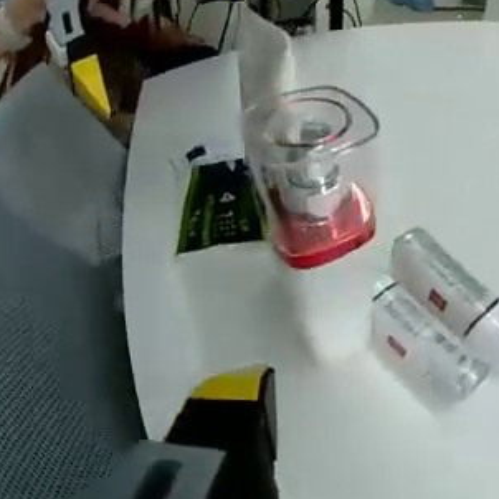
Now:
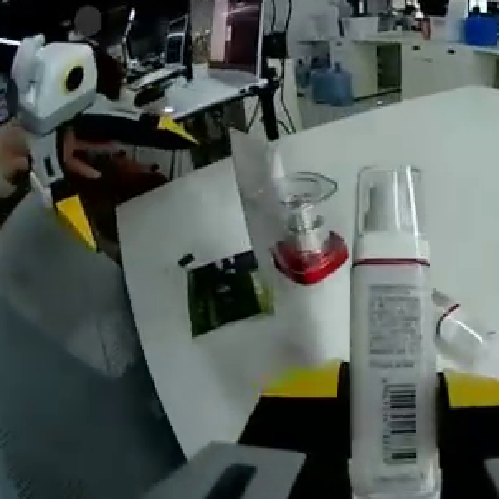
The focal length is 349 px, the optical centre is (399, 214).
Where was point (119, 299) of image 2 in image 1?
[116, 190]
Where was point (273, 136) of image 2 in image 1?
[336, 25]
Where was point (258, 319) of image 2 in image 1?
[254, 248]
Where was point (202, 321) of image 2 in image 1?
[192, 235]
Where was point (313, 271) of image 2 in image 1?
[307, 253]
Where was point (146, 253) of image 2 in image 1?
[157, 139]
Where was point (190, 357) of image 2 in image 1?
[168, 279]
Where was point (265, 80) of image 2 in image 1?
out of view
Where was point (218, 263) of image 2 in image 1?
[231, 163]
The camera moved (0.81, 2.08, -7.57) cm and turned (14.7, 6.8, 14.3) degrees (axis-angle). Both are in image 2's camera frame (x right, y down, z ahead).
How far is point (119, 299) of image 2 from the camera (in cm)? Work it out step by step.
In image 1: (116, 190)
Lens distortion: too large to triangulate
Depth: about 32.3 cm
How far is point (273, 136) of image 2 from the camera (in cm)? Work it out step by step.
In image 1: (336, 25)
Lens distortion: too large to triangulate
Depth: about 90.2 cm
